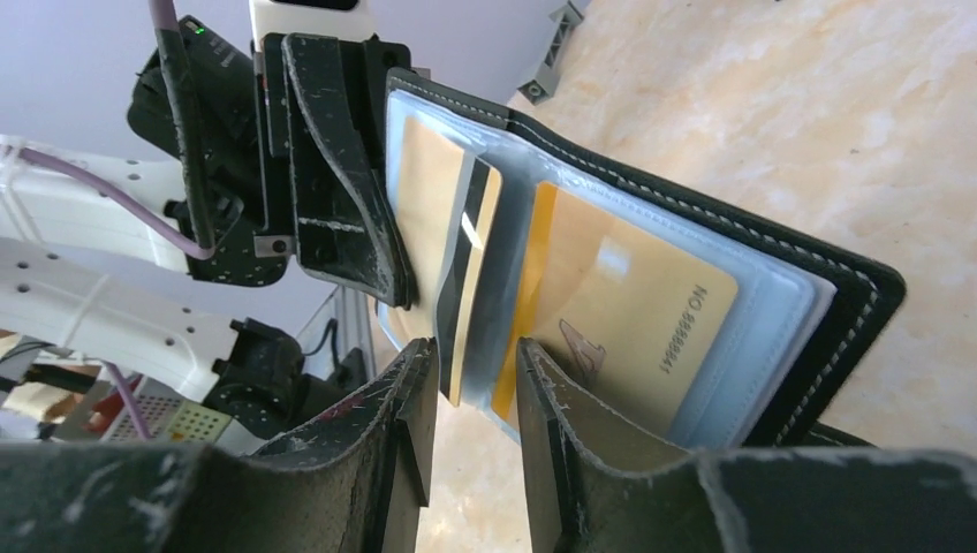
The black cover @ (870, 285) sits 9.6 centimeters from the gripper's fingertips.
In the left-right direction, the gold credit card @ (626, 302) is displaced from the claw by 3.7 centimeters to the right.
